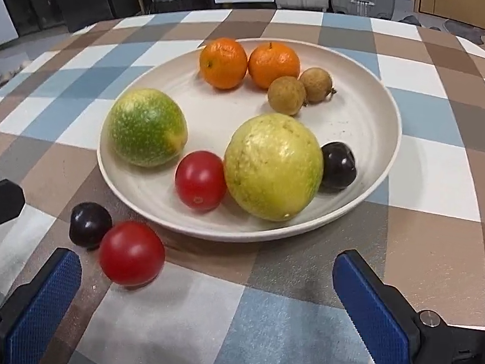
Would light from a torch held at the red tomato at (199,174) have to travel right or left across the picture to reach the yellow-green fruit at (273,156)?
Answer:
right
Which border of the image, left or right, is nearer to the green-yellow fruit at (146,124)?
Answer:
left
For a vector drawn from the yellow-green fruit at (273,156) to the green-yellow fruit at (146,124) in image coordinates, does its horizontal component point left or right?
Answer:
left
